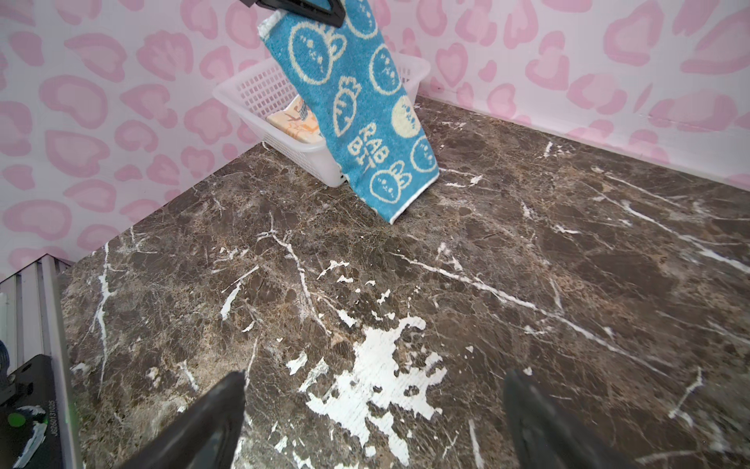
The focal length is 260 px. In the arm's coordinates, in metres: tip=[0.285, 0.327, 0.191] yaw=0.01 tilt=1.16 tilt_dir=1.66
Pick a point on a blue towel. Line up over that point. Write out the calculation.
Blue towel: at (337, 64)
Where the gripper would land: (406, 432)
Gap right in the image: about -0.035 m
Gap up in the image: about 0.285 m
Image right, in the arm's axes = (cos(yaw), sin(yaw)) = (cos(0.01), sin(0.01)) = (1.000, 0.010)
Image up, in the arm's axes = (-sin(yaw), cos(yaw)) = (-0.010, 1.000)
Move = gap right * image right + gap up * image up = -0.035 * (1.000, 0.010) + 0.285 * (-0.010, 1.000) = (-0.038, 0.285) m
Target = tip + move = (0.285, 0.327) + (-0.038, 0.285) = (0.247, 0.612) m
Length of the move = sqrt((-0.038)^2 + 0.285^2) = 0.288 m
Lined up before the move (within 0.02 m)? 0.288 >= 0.02, so no
